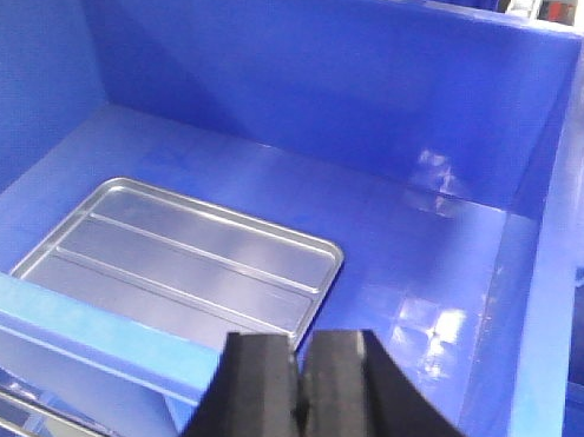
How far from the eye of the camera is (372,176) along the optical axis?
54.8 cm

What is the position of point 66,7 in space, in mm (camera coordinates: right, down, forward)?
(-208, -196, 541)

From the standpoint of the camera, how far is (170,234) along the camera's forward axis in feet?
1.642

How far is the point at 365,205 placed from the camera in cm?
52.2

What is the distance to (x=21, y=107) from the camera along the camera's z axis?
1.731ft

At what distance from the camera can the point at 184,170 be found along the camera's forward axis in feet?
1.835

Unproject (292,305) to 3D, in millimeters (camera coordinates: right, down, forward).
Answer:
(0, 67, 446)

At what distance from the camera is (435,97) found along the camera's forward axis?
1.532ft

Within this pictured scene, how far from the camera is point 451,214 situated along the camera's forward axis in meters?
0.511

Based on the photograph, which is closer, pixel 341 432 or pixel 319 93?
pixel 341 432

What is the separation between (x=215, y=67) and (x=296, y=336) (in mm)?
264

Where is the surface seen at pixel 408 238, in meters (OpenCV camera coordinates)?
(0.099, 0.017, 0.494)

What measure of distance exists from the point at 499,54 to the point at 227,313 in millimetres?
277

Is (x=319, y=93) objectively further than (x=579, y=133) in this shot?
Yes

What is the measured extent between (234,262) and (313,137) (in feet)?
0.491

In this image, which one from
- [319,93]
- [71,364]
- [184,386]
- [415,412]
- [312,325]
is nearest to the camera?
[415,412]

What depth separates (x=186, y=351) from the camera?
0.753 feet

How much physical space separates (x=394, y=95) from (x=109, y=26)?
28.3 centimetres

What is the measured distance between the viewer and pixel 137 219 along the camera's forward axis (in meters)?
0.515

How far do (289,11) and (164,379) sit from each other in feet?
1.113

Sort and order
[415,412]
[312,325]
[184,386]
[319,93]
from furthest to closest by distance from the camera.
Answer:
[319,93]
[312,325]
[184,386]
[415,412]

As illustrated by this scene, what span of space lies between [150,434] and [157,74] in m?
0.362

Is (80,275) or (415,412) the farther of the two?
(80,275)
